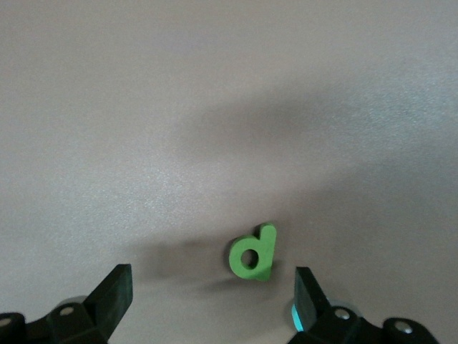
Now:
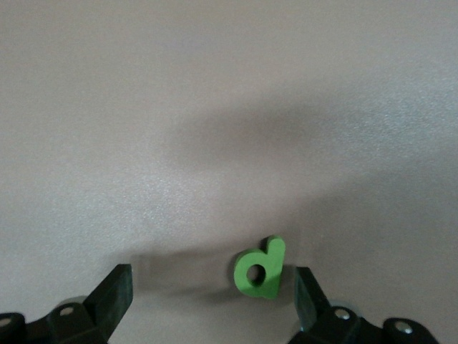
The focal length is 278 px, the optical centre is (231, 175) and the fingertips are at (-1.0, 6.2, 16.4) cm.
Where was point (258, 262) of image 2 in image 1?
[252, 247]
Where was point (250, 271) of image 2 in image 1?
[244, 256]
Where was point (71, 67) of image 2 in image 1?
[75, 66]
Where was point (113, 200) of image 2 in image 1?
[116, 191]
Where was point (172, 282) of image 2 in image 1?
[173, 269]
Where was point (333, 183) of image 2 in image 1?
[321, 173]
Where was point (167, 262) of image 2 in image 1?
[167, 249]
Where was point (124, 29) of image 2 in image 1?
[124, 29]
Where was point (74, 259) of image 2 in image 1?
[81, 245]
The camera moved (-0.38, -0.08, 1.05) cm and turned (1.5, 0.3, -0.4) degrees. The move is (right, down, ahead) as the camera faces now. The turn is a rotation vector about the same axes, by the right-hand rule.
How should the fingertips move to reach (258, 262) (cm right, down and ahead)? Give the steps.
Same point in image 1: (252, 247)
Lens distortion: small
Corrected for the turn = (252, 247) rotated by (-1.5, -0.3, 0.4) degrees = (250, 255)
Parallax in x = 250 − 258 = -8 px, too small to triangulate
Depth by eye ≈ 14.5 cm
Right of the camera = (x − centre x) × depth ÷ focal length = (258 − 231) × 14.5 ÷ 278 = 1.4 cm
Down from the camera = (y − centre y) × depth ÷ focal length = (262 − 175) × 14.5 ÷ 278 = 4.5 cm
Offset = (right, down, depth) − fingertips = (1.4, 4.5, 14.5) − (-1.0, 6.2, 16.4) = (2.4, -1.7, -1.9) cm
Would closing now pinch that exact spot? maybe
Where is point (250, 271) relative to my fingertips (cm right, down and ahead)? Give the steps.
Same point in image 1: (244, 256)
Lens distortion: small
Corrected for the turn = (244, 256) rotated by (-1.5, -0.3, 0.4) degrees = (242, 264)
Parallax in x = 242 − 250 = -8 px, too small to triangulate
Depth by eye ≈ 15.2 cm
Right of the camera = (x − centre x) × depth ÷ focal length = (250 − 231) × 15.2 ÷ 278 = 1.0 cm
Down from the camera = (y − centre y) × depth ÷ focal length = (271 − 175) × 15.2 ÷ 278 = 5.2 cm
Offset = (right, down, depth) − fingertips = (1.0, 5.2, 15.2) − (-1.0, 6.2, 16.4) = (2.0, -1.0, -1.2) cm
Would closing now pinch that exact spot? maybe
